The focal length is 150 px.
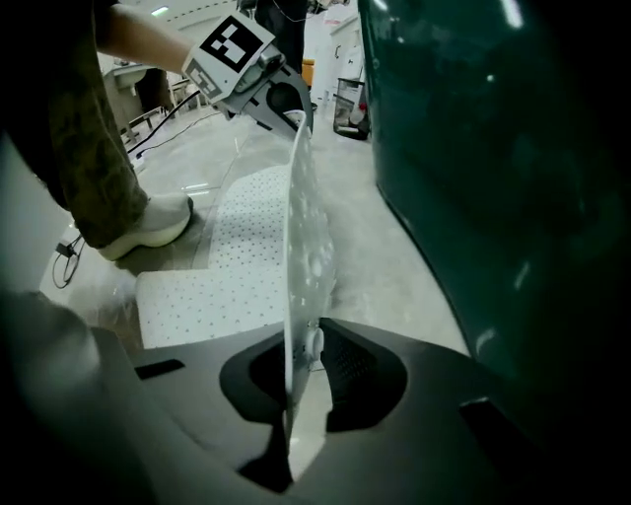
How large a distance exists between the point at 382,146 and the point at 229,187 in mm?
428

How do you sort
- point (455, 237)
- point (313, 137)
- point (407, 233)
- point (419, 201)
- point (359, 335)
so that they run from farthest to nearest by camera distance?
point (313, 137)
point (407, 233)
point (419, 201)
point (455, 237)
point (359, 335)

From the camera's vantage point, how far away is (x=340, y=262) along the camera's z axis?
285 millimetres

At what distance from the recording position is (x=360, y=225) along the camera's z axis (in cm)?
34.0

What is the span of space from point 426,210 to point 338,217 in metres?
0.192

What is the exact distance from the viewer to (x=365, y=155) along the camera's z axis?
55.7 cm

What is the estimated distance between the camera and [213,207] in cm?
32.3

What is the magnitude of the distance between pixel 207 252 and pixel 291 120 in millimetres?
279

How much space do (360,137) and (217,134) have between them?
2.489ft

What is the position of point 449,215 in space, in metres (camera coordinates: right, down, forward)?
(0.234, -0.056, 0.211)

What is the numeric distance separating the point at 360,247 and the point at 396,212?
0.520ft

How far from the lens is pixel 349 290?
25.8 centimetres

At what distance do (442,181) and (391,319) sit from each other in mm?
260

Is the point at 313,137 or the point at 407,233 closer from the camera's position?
the point at 407,233

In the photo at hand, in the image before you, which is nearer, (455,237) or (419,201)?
(455,237)

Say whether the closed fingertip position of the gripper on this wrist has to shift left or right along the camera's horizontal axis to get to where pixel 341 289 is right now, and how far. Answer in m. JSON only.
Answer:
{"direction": "right", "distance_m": 0.051}

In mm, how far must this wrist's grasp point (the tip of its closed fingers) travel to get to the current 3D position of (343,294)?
159

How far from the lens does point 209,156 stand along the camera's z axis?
1.500ft

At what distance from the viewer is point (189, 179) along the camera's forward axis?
1.241 feet

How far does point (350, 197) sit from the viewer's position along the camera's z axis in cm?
38.9

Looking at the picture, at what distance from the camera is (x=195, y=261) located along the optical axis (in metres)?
0.248

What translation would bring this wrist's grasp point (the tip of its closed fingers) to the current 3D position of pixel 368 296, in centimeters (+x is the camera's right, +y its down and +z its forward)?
(10.0, 3.6, 14.8)

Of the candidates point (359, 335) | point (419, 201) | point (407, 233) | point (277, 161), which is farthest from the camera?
point (277, 161)

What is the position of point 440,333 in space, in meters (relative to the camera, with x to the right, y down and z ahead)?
(0.244, 0.171, 0.221)

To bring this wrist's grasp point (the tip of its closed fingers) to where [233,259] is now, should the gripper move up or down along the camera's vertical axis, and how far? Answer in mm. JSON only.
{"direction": "up", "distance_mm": 31}

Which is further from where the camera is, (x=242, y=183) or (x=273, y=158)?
(x=273, y=158)

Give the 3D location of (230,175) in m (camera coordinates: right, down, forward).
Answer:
(-0.265, -0.221, 0.395)
